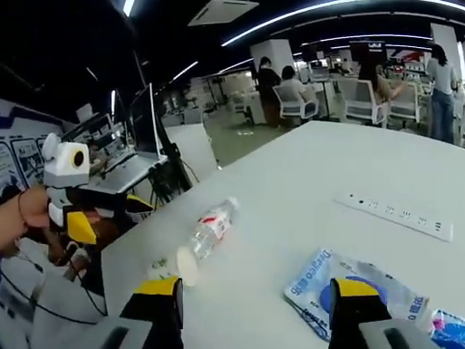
### In terms of the image's left and right, which way does the long white power strip @ (382, 209) go to reach the bottle @ (210, 229)?
Left

### Does the bottle @ (210, 229) measure under 24 millimetres across? (Y/N)
N

